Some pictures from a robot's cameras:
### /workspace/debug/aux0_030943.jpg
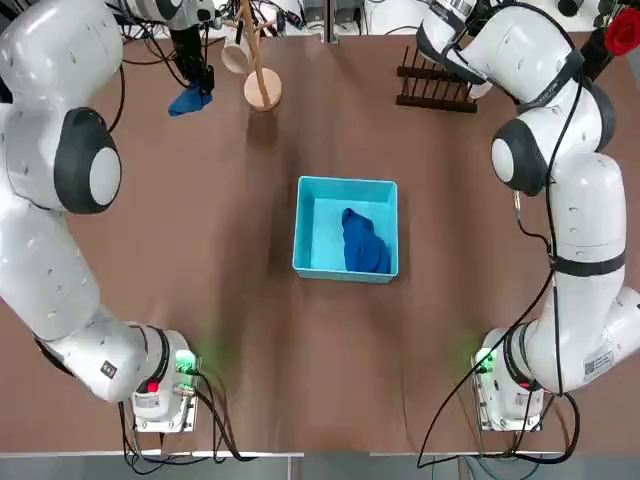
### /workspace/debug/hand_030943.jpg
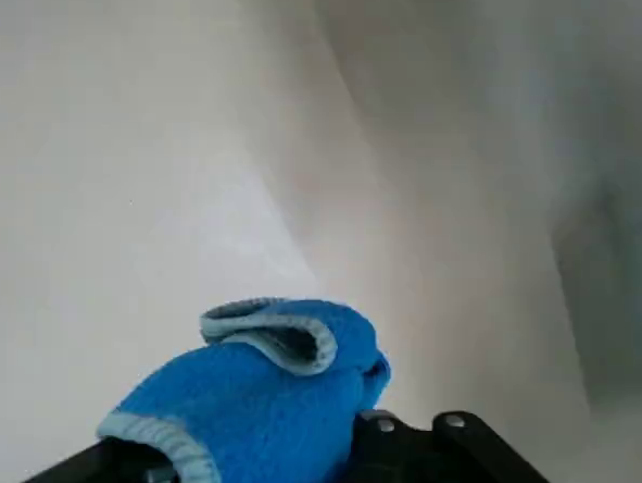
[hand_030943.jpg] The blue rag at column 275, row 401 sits 3.9 inches from the camera.
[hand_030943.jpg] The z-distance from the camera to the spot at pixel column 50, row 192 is 14.0 inches.
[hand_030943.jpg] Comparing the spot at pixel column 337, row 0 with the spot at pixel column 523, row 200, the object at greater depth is the spot at pixel column 523, row 200.
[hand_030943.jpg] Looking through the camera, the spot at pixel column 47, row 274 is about 14.9 inches away.
